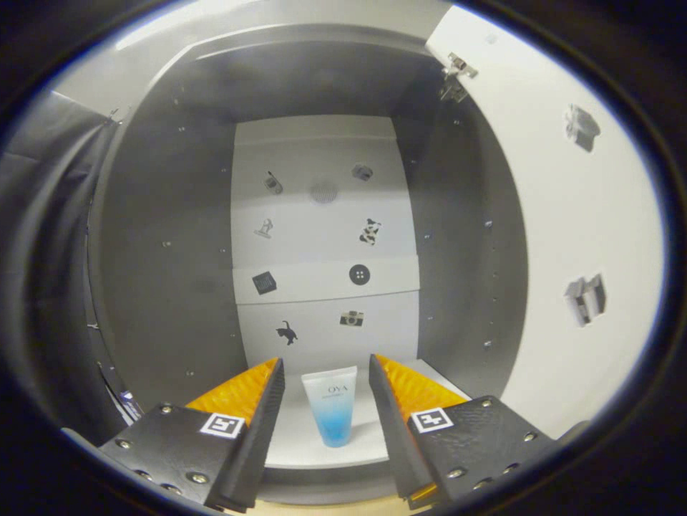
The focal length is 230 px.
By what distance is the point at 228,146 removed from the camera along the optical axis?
392mm

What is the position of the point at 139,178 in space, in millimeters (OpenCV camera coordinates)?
(-189, -90, 146)

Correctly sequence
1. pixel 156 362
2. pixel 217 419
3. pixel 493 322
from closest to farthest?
pixel 217 419, pixel 156 362, pixel 493 322

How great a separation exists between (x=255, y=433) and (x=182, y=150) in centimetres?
34.1

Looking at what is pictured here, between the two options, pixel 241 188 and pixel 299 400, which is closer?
pixel 299 400

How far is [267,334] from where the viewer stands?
0.399 metres

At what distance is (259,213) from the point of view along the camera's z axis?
0.420 m

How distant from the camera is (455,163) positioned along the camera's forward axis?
28.3 centimetres

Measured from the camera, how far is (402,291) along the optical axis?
43.9cm

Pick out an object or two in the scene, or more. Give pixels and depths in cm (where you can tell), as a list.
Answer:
- tube (330,414): 18.6 cm
- cabinet (164,251)

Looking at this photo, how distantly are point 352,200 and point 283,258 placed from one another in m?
0.184

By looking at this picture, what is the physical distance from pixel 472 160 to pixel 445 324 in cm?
28.6

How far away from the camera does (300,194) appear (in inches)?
17.09

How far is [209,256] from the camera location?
311 mm

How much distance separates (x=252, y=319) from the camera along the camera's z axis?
1.307ft

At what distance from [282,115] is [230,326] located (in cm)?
51.9

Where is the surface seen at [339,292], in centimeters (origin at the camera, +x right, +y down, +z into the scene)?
(-0.7, 7.2, 42.3)

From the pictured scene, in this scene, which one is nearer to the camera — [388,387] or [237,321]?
[388,387]
